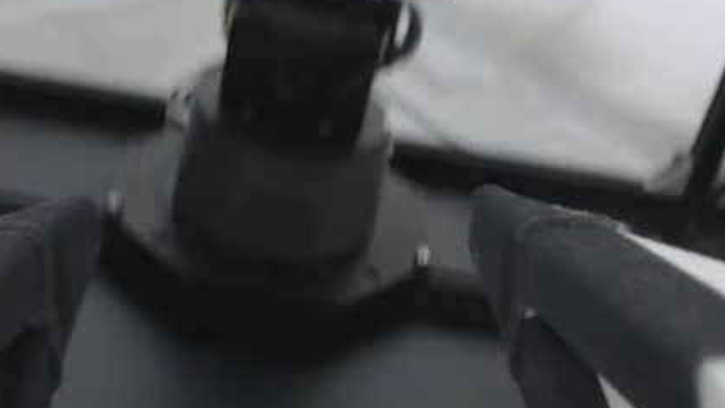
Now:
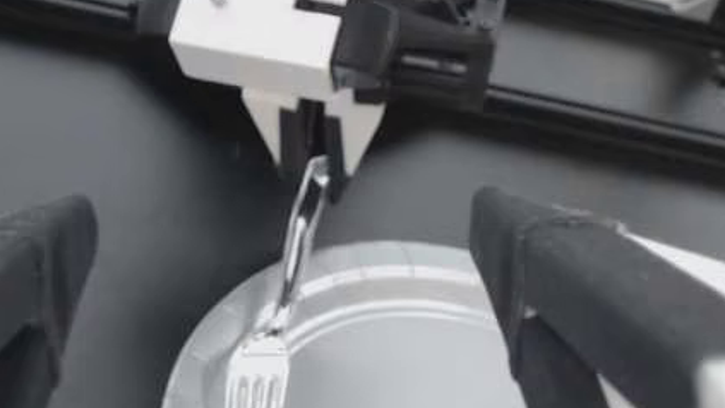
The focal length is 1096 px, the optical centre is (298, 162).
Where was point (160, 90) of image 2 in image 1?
[135, 301]
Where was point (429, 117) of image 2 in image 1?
[407, 315]
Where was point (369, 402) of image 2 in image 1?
out of view
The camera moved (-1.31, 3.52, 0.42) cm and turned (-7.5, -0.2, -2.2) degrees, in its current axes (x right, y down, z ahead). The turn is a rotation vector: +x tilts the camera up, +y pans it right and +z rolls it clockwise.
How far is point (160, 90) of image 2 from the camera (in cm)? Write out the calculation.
Same point in image 1: (135, 301)
Lens distortion: small
With the camera's turn undone = (135, 301) rotated by (7.5, 0.2, 2.2) degrees = (138, 151)
Shift in y = 151 - 90 = 61 px
Pixels from centre = 151 - 162 = -11 px
Depth = (focal length · move down - pixels from centre · move ahead) / shift = (1096 · 3.52 - (-11) · 0.42) / 61 = (3857.92 - (-4.62)) / 61 = 3862.54 / 61 = 63.3 cm
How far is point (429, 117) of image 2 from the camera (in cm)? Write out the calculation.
Same point in image 1: (407, 315)
Lens distortion: small
With the camera's turn undone = (407, 315) rotated by (7.5, 0.2, 2.2) degrees = (407, 175)
Shift in y = 175 - 117 = 58 px
Pixels from centre = 175 - 162 = 13 px
Depth = (focal length · move down - pixels from centre · move ahead) / shift = (1096 · 3.52 - 13 · 0.42) / 58 = (3857.92 - 5.46) / 58 = 3852.46 / 58 = 66.4 cm
